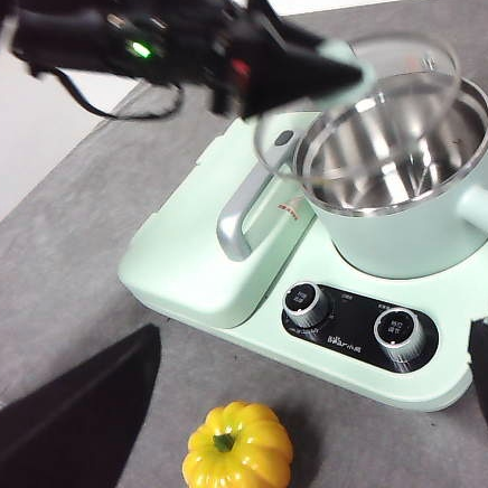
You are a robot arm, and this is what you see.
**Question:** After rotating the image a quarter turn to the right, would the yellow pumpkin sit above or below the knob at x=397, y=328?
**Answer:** above

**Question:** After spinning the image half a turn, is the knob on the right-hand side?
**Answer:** no

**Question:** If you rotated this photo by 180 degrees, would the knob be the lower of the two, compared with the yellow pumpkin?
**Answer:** yes

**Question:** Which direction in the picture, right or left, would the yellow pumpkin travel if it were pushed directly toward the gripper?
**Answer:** right

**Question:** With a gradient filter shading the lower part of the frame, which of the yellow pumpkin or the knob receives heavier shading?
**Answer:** the yellow pumpkin

